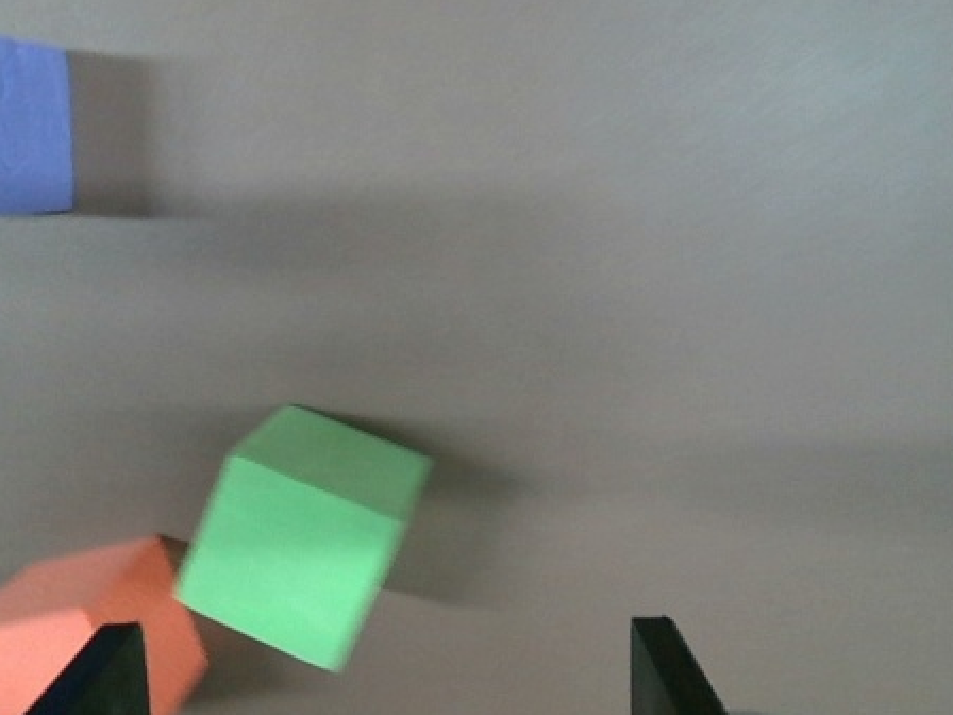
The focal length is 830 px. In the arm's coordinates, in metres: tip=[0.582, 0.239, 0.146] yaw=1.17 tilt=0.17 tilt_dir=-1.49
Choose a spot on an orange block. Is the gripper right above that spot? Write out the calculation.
Orange block: at (7, 647)
Where the gripper would land: (471, 414)
Gap right in the picture ≈ -0.154 m
Gap up in the picture ≈ -0.069 m
Picture right, in the arm's axes = (cos(yaw), sin(yaw)) = (cos(1.17), sin(1.17)) = (0.390, 0.921)
Picture up, in the arm's axes = (-sin(yaw), cos(yaw)) = (-0.921, 0.390)
Move = gap right · picture right + gap up · picture up = -0.154 · (0.390, 0.921) + (-0.069) · (-0.921, 0.390) = (0.003, -0.169) m
Goal = tip + move = (0.582, 0.239) + (0.003, -0.169) = (0.585, 0.070) m
Length of the move = √(0.003² + (-0.169)²) = 0.169 m
Lined up (within 0.02 m)? 0.169 ≥ 0.02, so no
